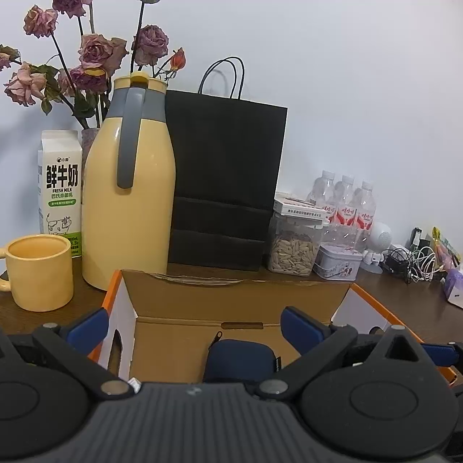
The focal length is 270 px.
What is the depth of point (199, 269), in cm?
51.8
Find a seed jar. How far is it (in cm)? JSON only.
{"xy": [294, 239], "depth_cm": 51.3}
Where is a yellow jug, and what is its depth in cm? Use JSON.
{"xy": [128, 195], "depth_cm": 33.9}
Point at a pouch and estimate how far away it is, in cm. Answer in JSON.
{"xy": [240, 358], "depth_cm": 24.0}
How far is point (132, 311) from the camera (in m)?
0.314
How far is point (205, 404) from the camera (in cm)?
5.3
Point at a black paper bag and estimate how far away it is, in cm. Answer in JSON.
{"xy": [225, 174], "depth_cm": 48.7}
